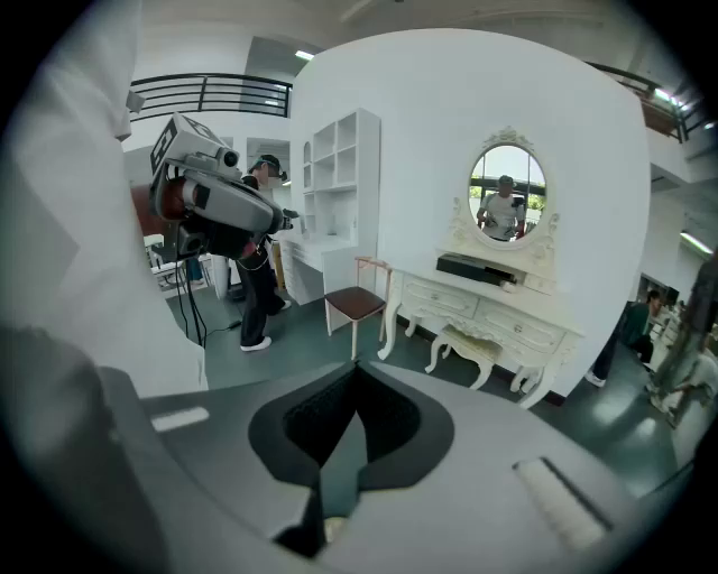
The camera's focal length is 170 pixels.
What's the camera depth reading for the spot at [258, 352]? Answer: Looks like 1.22 metres.
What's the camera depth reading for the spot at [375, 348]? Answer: Looks like 1.34 metres.
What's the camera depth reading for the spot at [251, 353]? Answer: Looks like 1.20 metres.
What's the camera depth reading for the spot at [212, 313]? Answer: Looks like 1.63 metres.
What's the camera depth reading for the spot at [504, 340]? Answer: Looks like 0.60 metres.
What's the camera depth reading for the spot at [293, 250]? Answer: Looks like 1.63 metres.
